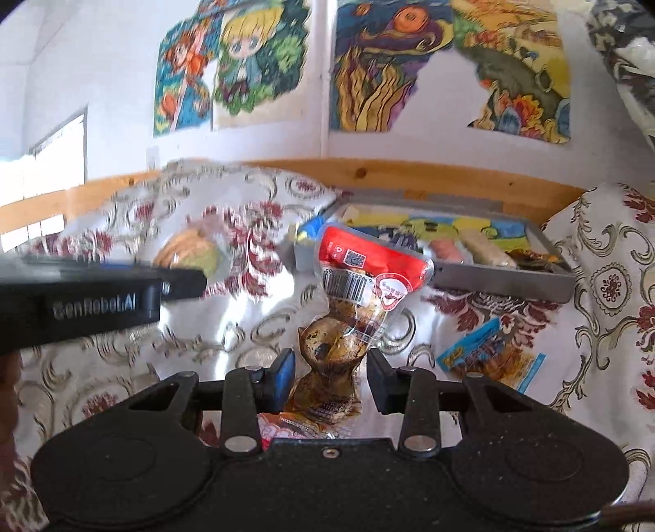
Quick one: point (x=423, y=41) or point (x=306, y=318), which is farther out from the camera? point (x=423, y=41)
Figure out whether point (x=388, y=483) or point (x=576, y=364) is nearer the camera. point (x=388, y=483)
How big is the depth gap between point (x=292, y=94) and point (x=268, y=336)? 273 mm
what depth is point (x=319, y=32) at 524 mm
